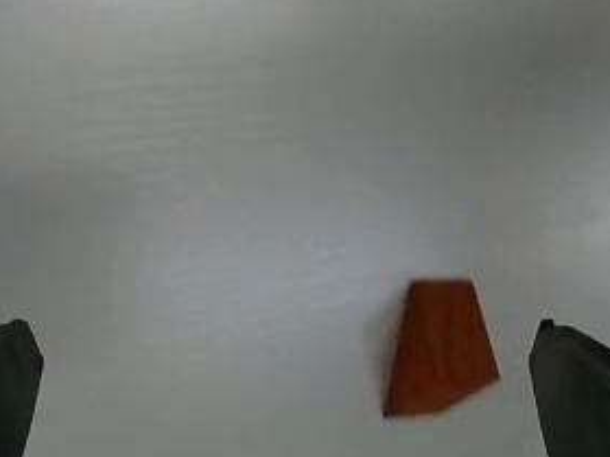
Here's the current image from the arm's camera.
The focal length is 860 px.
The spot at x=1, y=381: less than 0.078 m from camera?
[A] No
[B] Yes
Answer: A
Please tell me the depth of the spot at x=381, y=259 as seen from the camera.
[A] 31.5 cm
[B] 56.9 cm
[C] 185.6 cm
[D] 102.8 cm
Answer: A
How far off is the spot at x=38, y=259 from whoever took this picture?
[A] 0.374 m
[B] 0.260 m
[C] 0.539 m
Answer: B
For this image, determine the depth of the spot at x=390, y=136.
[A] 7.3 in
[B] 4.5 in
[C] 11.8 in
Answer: C
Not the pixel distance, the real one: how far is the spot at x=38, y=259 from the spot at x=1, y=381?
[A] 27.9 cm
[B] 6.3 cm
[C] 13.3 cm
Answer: C
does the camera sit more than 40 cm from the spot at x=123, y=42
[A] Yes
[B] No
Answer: B
